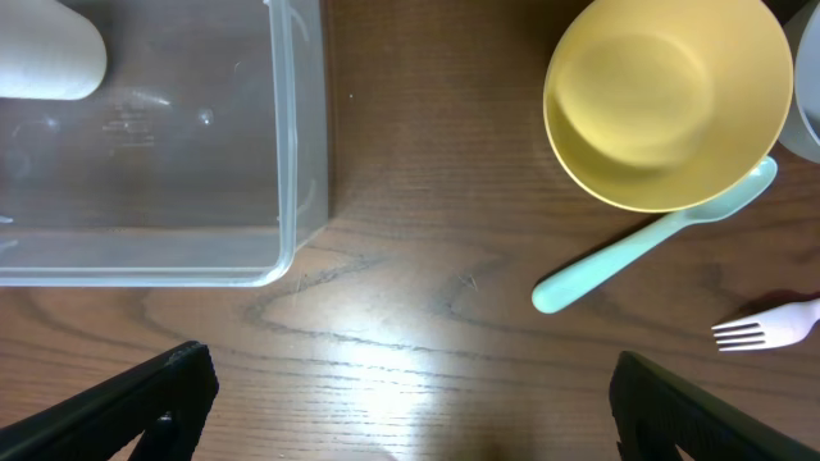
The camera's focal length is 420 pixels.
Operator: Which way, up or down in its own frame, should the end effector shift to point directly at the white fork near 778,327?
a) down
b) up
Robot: a) down
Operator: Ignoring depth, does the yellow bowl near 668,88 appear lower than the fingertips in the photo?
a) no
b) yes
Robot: a) no
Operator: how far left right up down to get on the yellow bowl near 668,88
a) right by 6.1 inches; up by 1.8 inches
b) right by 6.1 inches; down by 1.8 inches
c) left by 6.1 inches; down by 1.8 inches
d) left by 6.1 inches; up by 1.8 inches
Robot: a) right by 6.1 inches; up by 1.8 inches
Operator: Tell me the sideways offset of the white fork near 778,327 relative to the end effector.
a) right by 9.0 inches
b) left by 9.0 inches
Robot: a) right by 9.0 inches
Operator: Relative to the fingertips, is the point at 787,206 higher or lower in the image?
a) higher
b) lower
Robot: a) higher
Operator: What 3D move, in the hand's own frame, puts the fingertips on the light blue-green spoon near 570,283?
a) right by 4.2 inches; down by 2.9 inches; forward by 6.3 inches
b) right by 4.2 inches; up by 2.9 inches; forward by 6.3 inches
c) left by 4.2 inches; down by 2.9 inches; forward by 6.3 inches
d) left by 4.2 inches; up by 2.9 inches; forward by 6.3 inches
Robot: a) right by 4.2 inches; down by 2.9 inches; forward by 6.3 inches
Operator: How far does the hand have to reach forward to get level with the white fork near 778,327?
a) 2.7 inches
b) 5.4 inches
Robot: b) 5.4 inches
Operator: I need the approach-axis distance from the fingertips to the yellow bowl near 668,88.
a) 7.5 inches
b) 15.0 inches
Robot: a) 7.5 inches
